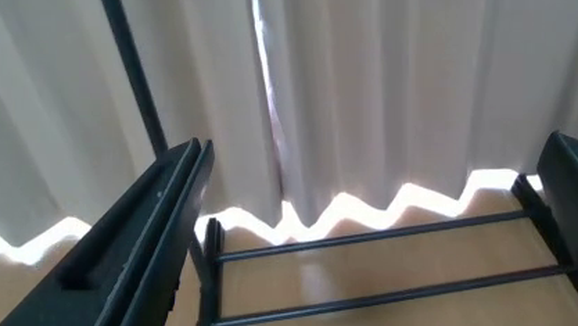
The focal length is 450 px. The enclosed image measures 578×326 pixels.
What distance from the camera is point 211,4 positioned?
0.769 meters

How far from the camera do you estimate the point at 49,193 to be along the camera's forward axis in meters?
1.054

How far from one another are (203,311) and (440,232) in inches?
20.79

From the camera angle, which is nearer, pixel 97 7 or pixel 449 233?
pixel 97 7

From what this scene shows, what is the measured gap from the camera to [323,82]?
86.0 centimetres

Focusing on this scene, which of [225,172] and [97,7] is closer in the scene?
[97,7]

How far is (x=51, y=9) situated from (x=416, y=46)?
2.024 ft

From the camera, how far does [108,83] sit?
861mm

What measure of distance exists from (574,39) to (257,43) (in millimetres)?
604

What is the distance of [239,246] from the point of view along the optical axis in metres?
1.034

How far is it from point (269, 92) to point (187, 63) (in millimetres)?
157

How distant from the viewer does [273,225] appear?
104.6cm

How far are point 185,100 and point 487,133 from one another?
0.644 meters

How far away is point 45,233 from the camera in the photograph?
43.65 inches

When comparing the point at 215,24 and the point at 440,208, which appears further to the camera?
the point at 440,208

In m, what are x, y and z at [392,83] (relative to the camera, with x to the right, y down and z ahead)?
(0.200, -0.153, 0.854)

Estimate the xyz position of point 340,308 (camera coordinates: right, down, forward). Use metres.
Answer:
(0.100, 0.281, 0.869)

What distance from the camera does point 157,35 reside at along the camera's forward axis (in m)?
0.804

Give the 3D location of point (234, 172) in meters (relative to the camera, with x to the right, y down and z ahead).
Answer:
(-0.114, 0.020, 1.003)

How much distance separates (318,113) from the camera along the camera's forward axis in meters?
0.897

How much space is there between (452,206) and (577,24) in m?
0.459
